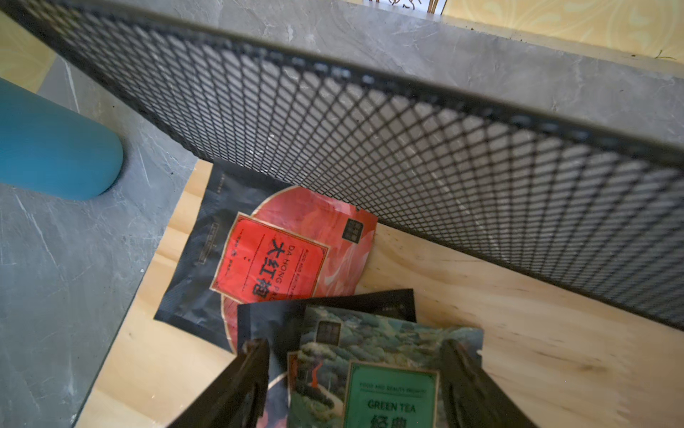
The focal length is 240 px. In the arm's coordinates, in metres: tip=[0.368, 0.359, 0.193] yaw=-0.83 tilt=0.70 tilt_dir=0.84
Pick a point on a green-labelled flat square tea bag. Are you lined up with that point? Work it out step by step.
Green-labelled flat square tea bag: pixel (392, 373)
Spot straight below the gripper: (351, 351)
Gap right in the image ≈ 0.017 m
Gap up in the image ≈ -0.007 m
Image right, in the arm's axes = (cos(yaw), sin(yaw)) = (cos(-0.83), sin(-0.83)) = (0.675, -0.738)
Image up, in the arm's axes = (-sin(yaw), cos(yaw)) = (0.738, 0.675)
Move = gap right · image right + gap up · image up = 0.017 · (0.675, -0.738) + (-0.007) · (0.738, 0.675) = (0.006, -0.017) m
New position = tip + move = (0.368, 0.359) + (0.006, -0.017) = (0.374, 0.342) m
Distance to move = √(0.006² + (-0.017)²) = 0.018 m
Lined up (within 0.02 m)? 0.018 < 0.02, so yes
